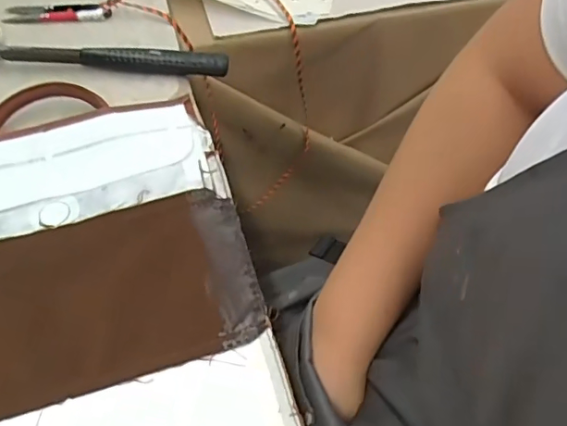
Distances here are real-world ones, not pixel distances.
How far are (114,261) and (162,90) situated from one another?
0.172 m

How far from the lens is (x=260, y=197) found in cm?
72.2

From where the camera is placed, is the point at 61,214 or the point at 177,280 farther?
the point at 61,214

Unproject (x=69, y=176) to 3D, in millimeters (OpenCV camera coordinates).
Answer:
(-161, -28, 401)

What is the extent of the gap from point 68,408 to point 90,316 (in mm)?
57

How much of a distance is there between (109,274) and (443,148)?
9.19 inches

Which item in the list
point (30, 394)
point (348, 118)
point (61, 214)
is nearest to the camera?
point (30, 394)

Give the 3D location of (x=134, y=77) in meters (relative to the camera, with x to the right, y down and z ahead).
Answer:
(-0.133, -0.121, 0.475)

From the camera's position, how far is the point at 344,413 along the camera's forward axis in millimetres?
338

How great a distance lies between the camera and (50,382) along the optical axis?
0.317 meters

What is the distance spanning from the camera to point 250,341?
328mm

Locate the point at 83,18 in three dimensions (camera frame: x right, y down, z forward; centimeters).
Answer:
(-19.6, -19.1, 52.3)

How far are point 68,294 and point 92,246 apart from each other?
0.037m

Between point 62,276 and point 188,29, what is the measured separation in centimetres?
29.9

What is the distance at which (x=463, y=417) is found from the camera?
223 mm

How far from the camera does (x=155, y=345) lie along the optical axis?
0.329 metres

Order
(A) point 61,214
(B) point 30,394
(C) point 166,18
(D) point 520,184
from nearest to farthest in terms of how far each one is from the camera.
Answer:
(D) point 520,184
(B) point 30,394
(A) point 61,214
(C) point 166,18

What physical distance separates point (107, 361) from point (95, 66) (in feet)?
0.907

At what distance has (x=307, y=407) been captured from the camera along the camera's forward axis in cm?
33.4

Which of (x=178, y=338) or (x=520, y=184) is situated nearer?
(x=520, y=184)

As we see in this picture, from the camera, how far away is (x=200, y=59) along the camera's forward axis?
466 millimetres

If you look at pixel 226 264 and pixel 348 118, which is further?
pixel 348 118

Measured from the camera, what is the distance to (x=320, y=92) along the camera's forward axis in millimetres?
641
